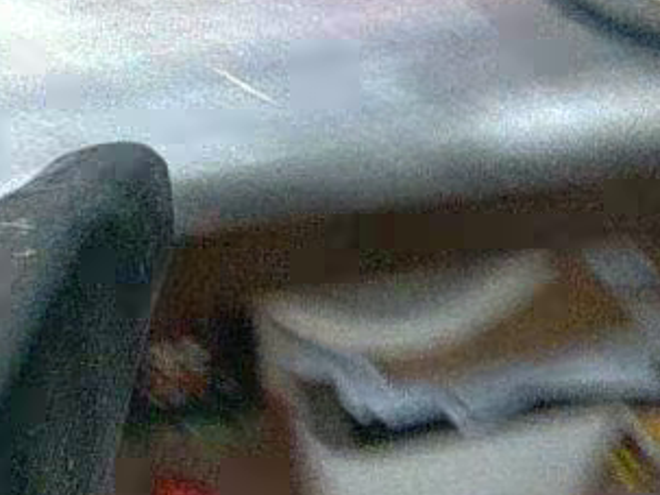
The spot at pixel (471,112) or the spot at pixel (286,491): which one is farther away from the camera?
The spot at pixel (286,491)
The spot at pixel (589,280) or the spot at pixel (580,134): which one is farther away from the camera?
The spot at pixel (589,280)
The spot at pixel (292,142) or the spot at pixel (103,184): which one is farther away from the camera?
The spot at pixel (292,142)
Find the depth of the spot at pixel (303,149). Use centimetres.
Around 25.0 cm
